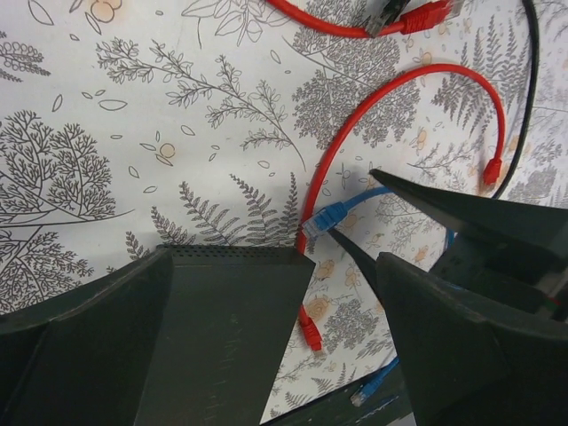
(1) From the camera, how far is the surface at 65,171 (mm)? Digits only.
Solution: 151
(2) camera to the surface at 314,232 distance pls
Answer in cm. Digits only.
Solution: 21.4
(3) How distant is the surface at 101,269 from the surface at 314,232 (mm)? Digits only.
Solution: 119
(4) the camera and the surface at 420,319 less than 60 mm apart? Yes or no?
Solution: no
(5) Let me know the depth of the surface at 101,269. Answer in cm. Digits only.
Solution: 17.6
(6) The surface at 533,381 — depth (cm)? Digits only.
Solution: 5.9
